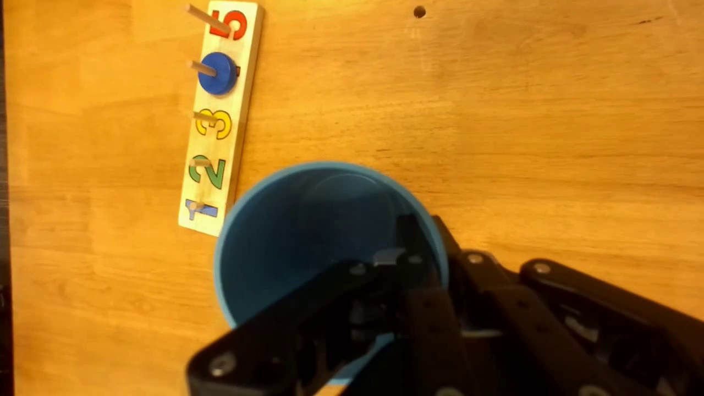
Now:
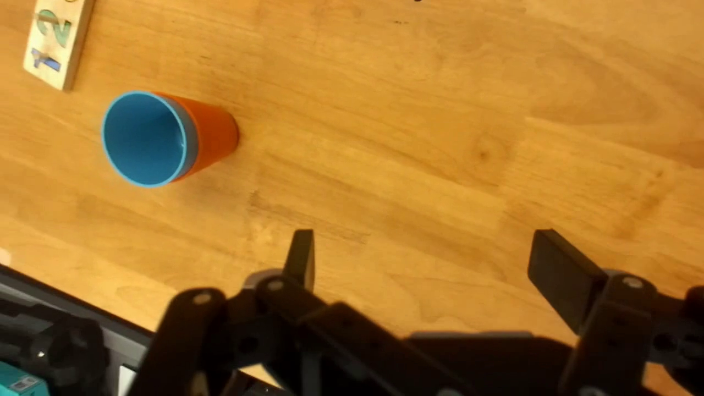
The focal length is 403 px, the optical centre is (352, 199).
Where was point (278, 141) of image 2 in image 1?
[504, 223]
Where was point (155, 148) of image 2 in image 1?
hidden
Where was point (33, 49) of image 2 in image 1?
[187, 201]
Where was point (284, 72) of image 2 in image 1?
[492, 134]
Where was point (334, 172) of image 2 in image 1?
[605, 244]
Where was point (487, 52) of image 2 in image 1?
out of view
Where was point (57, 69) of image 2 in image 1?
[214, 215]
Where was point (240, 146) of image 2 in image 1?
hidden
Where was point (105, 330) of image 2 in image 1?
out of view
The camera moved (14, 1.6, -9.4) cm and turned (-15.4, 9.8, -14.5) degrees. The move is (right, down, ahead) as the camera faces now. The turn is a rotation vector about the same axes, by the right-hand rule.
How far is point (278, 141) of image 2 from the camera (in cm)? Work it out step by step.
Same point in image 1: (504, 223)
Lens distortion: small
With the camera's turn undone = (504, 223) rotated by (15.4, -9.8, 14.5) degrees = (434, 144)
Disparity in x = 434 − 278 = 156 px
Pixels from centre = 434 − 352 = 82 px
Depth = (focal length × move right − pixels from centre × move ahead) ÷ disparity = (403 × 14 − 82 × (-9.4)) ÷ 156 = (5642 − (-770.8)) ÷ 156 = 6412.8 ÷ 156 = 41.1 cm
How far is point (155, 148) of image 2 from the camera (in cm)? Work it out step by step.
Same point in image 1: hidden, so can't triangulate
Estimated depth ≈ 39.1 cm
